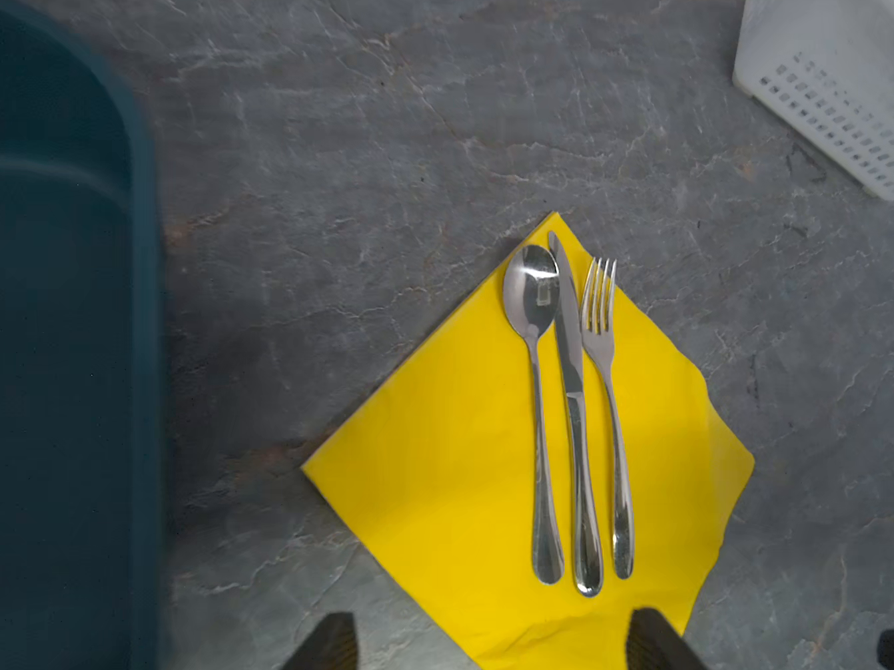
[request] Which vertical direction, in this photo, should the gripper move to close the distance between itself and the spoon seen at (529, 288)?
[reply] up
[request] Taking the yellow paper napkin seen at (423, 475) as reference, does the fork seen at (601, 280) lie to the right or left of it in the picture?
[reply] right
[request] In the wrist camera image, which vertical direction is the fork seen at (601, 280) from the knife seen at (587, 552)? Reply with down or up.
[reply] up
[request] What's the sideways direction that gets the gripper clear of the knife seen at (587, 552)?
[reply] left
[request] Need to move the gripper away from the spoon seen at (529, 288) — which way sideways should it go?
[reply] left
